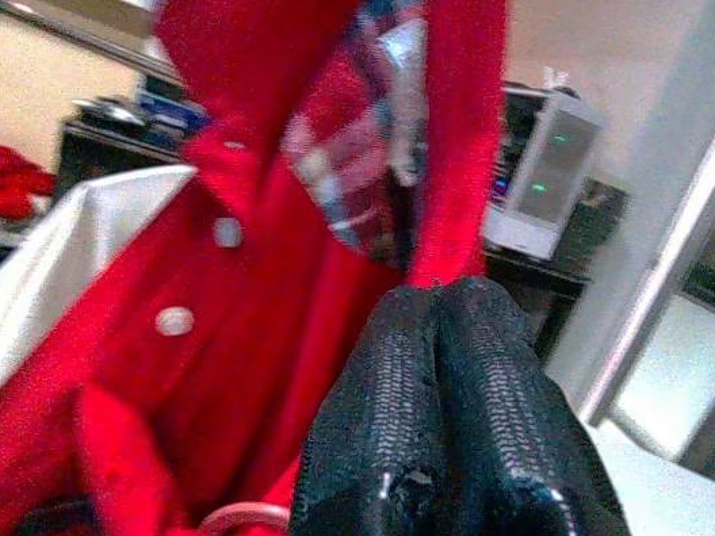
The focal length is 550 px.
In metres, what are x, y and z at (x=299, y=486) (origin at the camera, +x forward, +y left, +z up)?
(0.064, 0.007, -0.025)

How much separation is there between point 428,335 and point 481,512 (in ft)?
0.082

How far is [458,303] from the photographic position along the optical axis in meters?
0.082

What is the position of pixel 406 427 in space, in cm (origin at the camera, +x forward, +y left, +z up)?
(5.9, -0.5, -1.7)

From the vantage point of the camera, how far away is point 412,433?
0.058m

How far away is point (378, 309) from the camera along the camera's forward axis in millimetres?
86

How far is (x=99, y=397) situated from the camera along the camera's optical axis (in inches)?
9.34

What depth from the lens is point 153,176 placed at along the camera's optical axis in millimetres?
617

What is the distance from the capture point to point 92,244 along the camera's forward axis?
62.2cm

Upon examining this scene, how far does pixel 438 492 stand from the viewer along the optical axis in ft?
0.185

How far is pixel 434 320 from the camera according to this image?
81 millimetres

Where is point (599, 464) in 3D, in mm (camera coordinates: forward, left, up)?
(60, -27, -22)

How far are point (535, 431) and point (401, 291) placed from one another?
3.6 centimetres

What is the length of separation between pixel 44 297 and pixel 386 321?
588 mm

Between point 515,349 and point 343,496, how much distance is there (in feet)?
0.093

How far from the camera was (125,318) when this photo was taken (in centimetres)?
24.2

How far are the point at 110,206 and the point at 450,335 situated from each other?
0.618 meters
